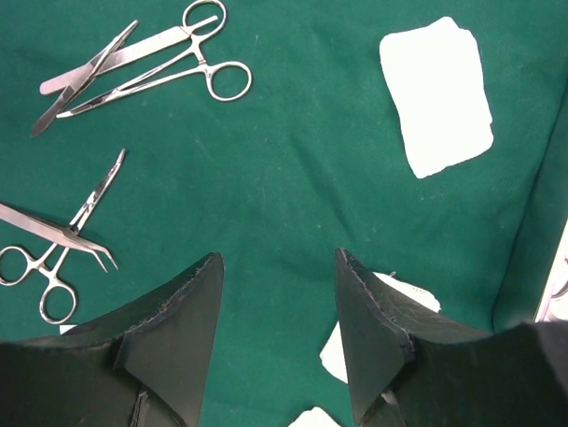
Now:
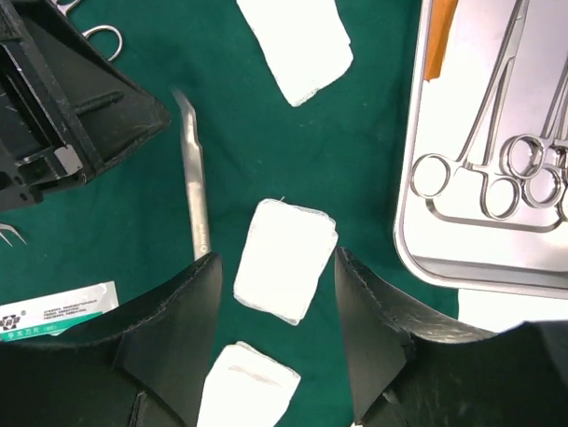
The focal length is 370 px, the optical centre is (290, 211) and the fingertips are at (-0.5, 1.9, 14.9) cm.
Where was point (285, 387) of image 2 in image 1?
out of view
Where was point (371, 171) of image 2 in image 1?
[488, 259]
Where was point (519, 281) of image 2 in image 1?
out of view
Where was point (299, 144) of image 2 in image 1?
[418, 218]
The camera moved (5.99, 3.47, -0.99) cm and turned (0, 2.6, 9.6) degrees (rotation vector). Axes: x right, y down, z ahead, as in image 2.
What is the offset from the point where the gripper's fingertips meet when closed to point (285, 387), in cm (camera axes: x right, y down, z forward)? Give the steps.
Same point in image 1: out of view, so can't triangulate
Estimated depth ≈ 23.8 cm
Right of the camera = (x - centre x) × depth / focal length = (285 - 290) × 23.8 / 370 = -0.3 cm
Down from the camera = (y - centre y) × depth / focal length = (387 - 211) × 23.8 / 370 = 11.3 cm
Offset = (right, down, depth) - fingertips = (-0.3, 11.3, 23.8) - (-0.5, 1.9, 14.9) = (0.2, 9.4, 8.9) cm
Between the fingers? no
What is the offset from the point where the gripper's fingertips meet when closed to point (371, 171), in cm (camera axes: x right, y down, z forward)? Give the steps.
Same point in image 1: (488, 259)
Lens distortion: small
Without the rotation = (488, 259) rotated by (0, -2.6, -9.6) degrees = (472, 226)
Shift in x = 472 - 371 = 101 px
Pixels from centre = 472 - 290 = 182 px
Depth = (focal length × move right - pixels from centre × move ahead) / shift = (370 × 5.99 - 182 × (-0.99)) / 101 = (2216.3 - (-180.18)) / 101 = 2396.48 / 101 = 23.7 cm
Right of the camera = (x - centre x) × depth / focal length = (371 - 290) × 23.7 / 370 = 5.2 cm
Down from the camera = (y - centre y) × depth / focal length = (171 - 211) × 23.7 / 370 = -2.6 cm
Offset = (right, down, depth) - fingertips = (5.2, -2.6, 23.7) - (-0.5, 1.9, 14.9) = (5.7, -4.5, 8.8) cm
Between the fingers? no
